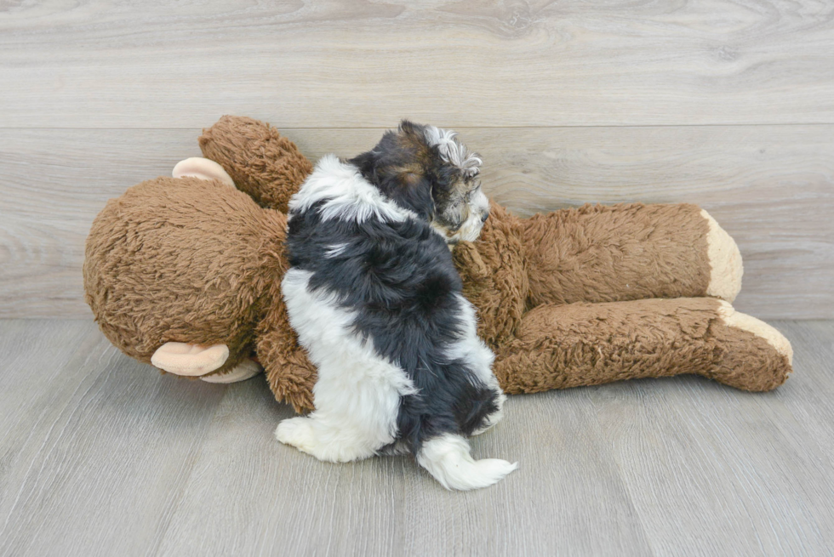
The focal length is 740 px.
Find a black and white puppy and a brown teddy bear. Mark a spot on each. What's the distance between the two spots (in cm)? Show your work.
Black and white puppy: pixel (393, 307), depth ≈ 57.3 cm
Brown teddy bear: pixel (513, 275), depth ≈ 67.2 cm
Gap across the image ≈ 10.9 cm
Depth gap = 67.2 - 57.3 = 9.9 cm
Distance = √(gap across the image² + depth gap²) = √(10.9² + 9.9²) = 14.7 cm
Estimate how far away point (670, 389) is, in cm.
68.8
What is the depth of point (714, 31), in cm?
67.9
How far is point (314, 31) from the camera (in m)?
0.679
